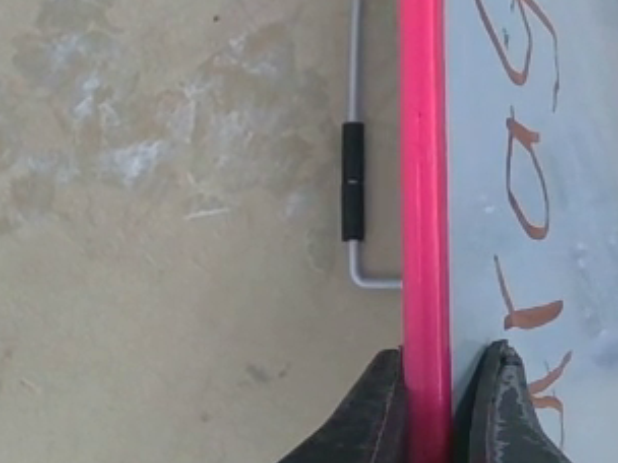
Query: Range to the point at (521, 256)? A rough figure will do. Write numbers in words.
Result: six inches
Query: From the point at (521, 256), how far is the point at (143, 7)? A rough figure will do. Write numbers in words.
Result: twelve inches
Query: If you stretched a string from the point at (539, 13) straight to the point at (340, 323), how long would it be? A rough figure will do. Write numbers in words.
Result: nine inches
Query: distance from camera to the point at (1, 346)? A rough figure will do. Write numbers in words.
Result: sixteen inches
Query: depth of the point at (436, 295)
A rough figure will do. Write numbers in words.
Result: five inches
